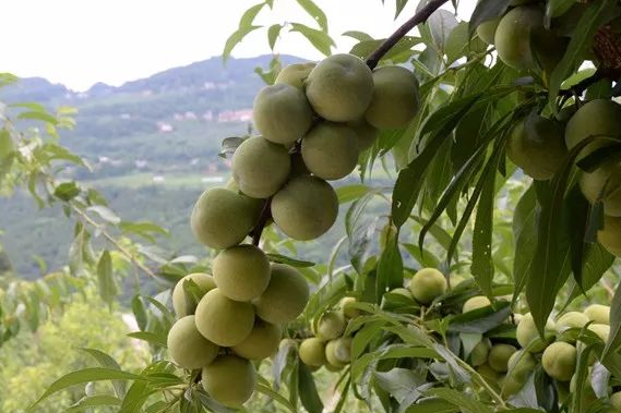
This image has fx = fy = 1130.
longest side of the cluster of green plums at (285, 198): 24.5 centimeters
